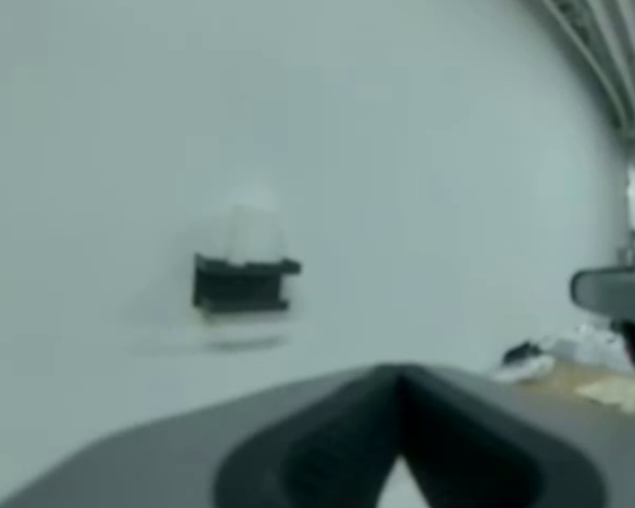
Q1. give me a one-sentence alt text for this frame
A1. Blurry wrist-camera view of a pale wall with a small dark holder carrying a white object, with a cluttered surface off to the right.

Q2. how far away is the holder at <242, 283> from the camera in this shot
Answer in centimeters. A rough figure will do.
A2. 63 cm

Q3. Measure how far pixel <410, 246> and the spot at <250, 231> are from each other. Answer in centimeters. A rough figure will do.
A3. 48 cm

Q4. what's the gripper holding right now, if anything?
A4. Nothing that I can see.

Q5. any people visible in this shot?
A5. No, nobody in view.

